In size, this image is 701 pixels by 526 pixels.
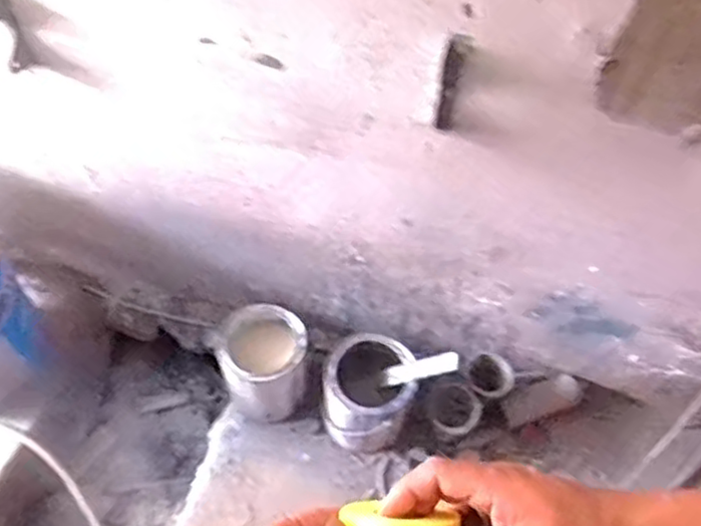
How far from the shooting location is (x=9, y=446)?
1.404 meters

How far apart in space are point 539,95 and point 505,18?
122mm

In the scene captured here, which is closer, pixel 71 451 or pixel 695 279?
pixel 695 279

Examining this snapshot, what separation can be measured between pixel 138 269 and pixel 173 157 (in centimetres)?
42.7

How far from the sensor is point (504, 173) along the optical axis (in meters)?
1.041

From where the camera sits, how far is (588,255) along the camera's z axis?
1152 mm

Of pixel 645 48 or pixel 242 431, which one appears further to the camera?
pixel 242 431

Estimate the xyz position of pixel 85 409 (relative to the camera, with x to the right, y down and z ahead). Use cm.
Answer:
(-59.9, 33.0, 158.0)

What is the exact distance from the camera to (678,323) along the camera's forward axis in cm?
122.4

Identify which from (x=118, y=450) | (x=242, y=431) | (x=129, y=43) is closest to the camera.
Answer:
(x=129, y=43)

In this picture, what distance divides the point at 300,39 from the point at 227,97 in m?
0.179

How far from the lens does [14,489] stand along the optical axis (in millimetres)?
1395

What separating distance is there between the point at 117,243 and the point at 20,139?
0.297 meters

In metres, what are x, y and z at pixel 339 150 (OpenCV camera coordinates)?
(-0.017, -0.174, 1.090)

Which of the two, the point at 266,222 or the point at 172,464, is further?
the point at 172,464

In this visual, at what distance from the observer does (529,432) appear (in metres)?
1.425

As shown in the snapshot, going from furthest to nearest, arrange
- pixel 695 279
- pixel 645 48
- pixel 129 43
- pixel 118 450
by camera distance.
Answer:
pixel 118 450 → pixel 695 279 → pixel 129 43 → pixel 645 48

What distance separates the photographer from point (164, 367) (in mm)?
1766

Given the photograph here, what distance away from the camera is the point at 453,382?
1334 mm

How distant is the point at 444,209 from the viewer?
3.758ft

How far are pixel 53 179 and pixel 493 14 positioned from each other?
0.913 m

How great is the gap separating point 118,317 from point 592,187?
1.048 meters

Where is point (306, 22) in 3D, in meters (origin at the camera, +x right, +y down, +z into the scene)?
(-0.057, -0.309, 0.910)
